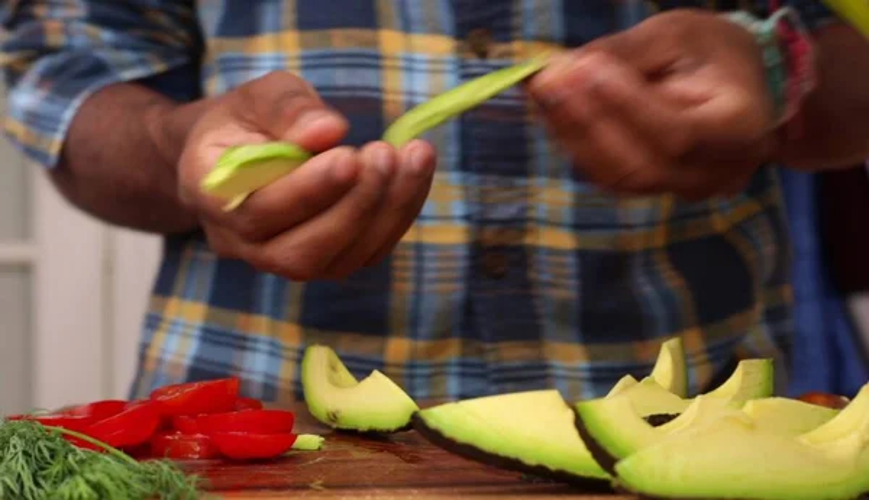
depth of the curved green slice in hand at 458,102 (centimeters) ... 86.2
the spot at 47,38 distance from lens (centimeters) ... 108.1
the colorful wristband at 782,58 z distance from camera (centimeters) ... 89.9
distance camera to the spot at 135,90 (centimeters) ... 106.1
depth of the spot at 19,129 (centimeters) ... 107.4
